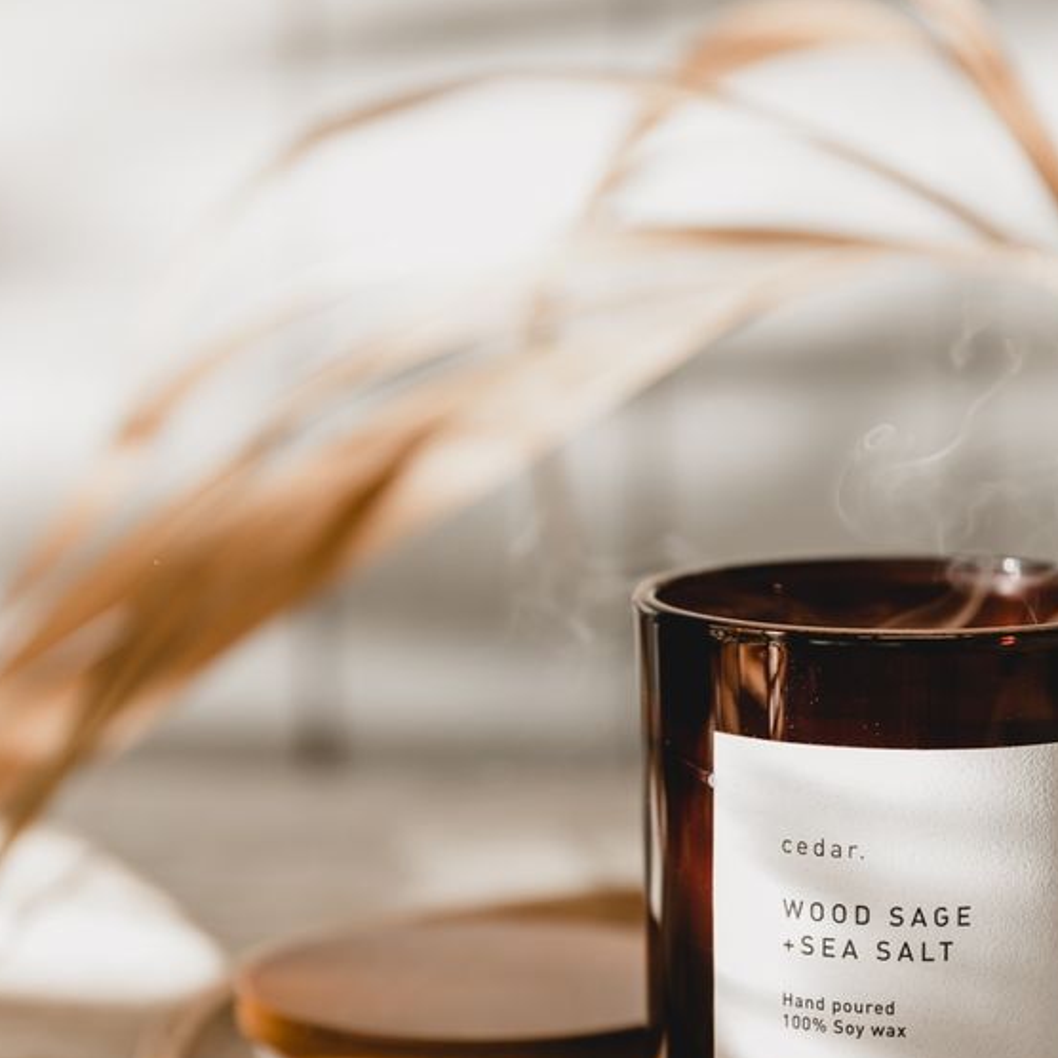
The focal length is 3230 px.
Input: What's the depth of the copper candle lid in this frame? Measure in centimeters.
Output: About 55.6 centimetres
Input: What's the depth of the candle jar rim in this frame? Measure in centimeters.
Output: About 54.5 centimetres
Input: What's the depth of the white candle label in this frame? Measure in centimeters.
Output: About 47.3 centimetres
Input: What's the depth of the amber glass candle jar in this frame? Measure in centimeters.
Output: About 47.3 centimetres
